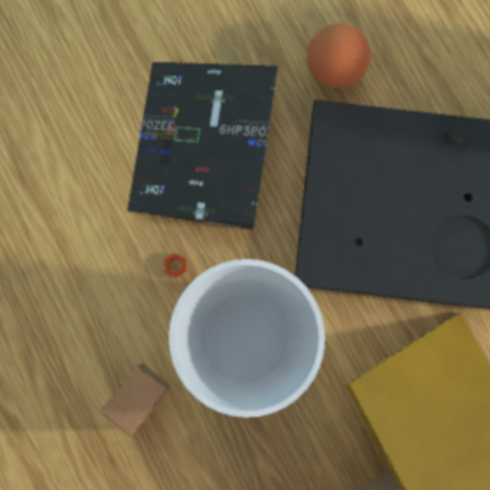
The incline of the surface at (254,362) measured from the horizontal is 0°.
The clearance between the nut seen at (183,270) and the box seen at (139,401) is 6 centimeters.
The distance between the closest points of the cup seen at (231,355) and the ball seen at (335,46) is 13 centimeters.
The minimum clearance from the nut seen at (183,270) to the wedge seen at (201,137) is 2 centimeters.
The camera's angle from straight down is 6°.
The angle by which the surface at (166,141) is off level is 23°.
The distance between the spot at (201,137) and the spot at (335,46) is 10 centimeters.
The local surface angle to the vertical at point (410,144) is 90°.
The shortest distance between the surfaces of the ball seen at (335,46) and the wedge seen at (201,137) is 2 centimeters.
